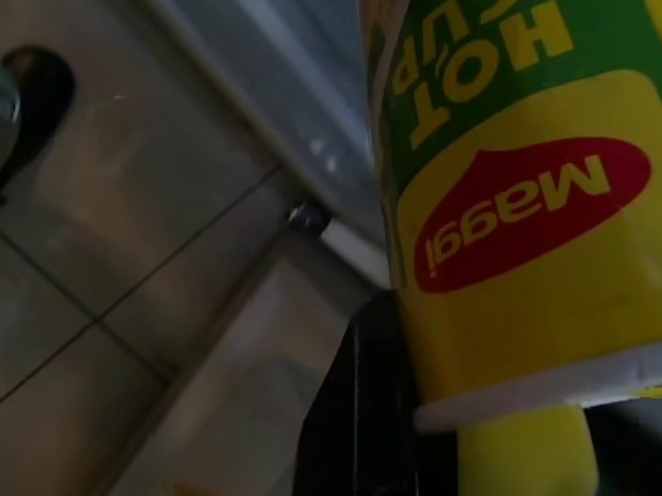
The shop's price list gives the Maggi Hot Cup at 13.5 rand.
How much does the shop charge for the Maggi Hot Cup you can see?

The shop charges 13.5 rand for it.

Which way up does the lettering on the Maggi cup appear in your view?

Upside down

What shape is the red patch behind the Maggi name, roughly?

Oval

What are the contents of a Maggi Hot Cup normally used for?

Eating

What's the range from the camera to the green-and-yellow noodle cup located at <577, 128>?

6.5 cm

